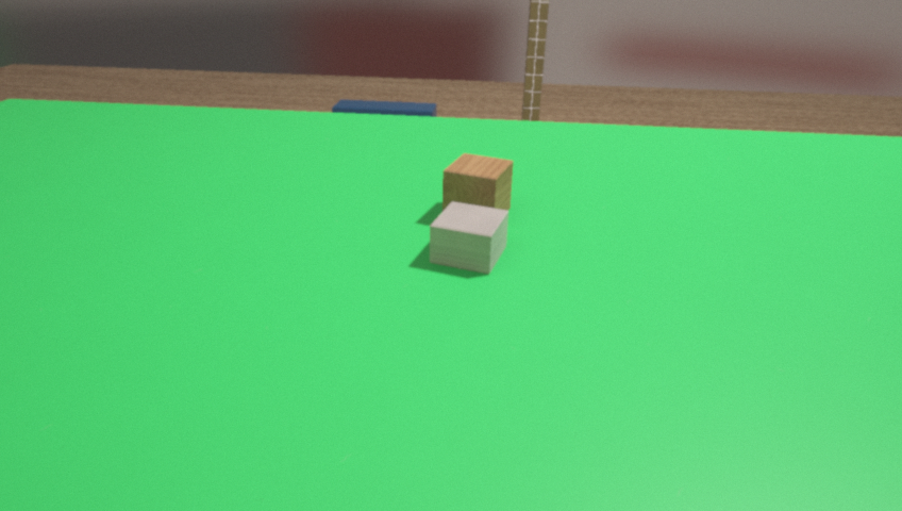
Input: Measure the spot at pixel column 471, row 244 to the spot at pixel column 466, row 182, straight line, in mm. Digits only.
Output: 79
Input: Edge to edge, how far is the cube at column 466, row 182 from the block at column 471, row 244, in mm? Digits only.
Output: 25
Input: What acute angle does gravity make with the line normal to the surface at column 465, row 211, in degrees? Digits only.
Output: 0
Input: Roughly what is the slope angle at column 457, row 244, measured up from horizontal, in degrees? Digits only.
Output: 90
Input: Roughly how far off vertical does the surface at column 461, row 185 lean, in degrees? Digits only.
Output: 0
